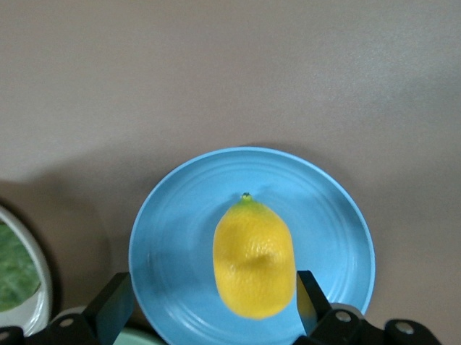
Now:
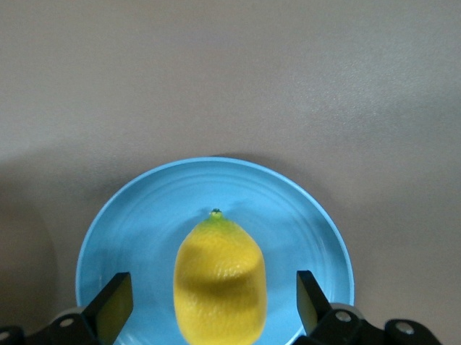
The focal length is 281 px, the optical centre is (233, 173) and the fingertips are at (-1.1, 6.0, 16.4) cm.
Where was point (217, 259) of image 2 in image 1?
[250, 234]
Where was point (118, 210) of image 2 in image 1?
[159, 200]
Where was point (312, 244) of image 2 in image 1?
[334, 221]
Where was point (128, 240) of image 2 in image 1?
[169, 225]
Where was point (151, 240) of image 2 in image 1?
[190, 223]
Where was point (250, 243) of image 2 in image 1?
[278, 220]
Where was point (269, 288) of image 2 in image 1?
[297, 261]
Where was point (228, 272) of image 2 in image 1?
[260, 245]
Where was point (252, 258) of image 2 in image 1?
[280, 233]
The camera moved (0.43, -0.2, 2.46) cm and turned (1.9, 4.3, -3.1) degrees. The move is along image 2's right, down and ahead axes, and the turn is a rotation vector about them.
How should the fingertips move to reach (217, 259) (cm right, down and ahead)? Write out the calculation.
In image 1: (250, 234)
Lens distortion: small
Corrected for the turn = (250, 234) rotated by (-1.9, -4.3, 3.1) degrees = (225, 244)
Parallax in y = 244 − 259 = -15 px
Pixels from centre = 244 − 173 = 71 px
Depth = (focal length × move down − pixels from centre × move ahead) / parallax = (281 × (-0.2) − 71 × 2.46) / (-15) = (-56.2 − 174.66) / (-15) = -230.86 / (-15) = 15.4 cm
Right of the camera = (x − centre x) × depth / focal length = (217 − 233) × 15.4 / 281 = -0.9 cm
Down from the camera = (y − centre y) × depth / focal length = (259 − 173) × 15.4 / 281 = 4.7 cm
Offset = (right, down, depth) − fingertips = (-0.9, 4.7, 15.4) − (-1.1, 6.0, 16.4) = (0.2, -1.3, -1.0) cm
Between the fingers? maybe
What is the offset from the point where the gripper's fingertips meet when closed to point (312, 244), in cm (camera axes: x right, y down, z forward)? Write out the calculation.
In image 1: (334, 221)
Lens distortion: small
Corrected for the turn = (334, 221) rotated by (-1.9, -4.3, 3.1) degrees = (308, 234)
Parallax in y = 234 − 244 = -10 px
Pixels from centre = 234 − 173 = 61 px
Depth = (focal length × move down − pixels from centre × move ahead) / parallax = (281 × (-0.2) − 61 × 2.46) / (-10) = (-56.2 − 150.06) / (-10) = -206.26 / (-10) = 20.6 cm
Right of the camera = (x − centre x) × depth / focal length = (312 − 233) × 20.6 / 281 = 5.8 cm
Down from the camera = (y − centre y) × depth / focal length = (244 − 173) × 20.6 / 281 = 5.2 cm
Offset = (right, down, depth) − fingertips = (5.8, 5.2, 20.6) − (-1.1, 6.0, 16.4) = (6.9, -0.8, 4.2) cm
Between the fingers? no
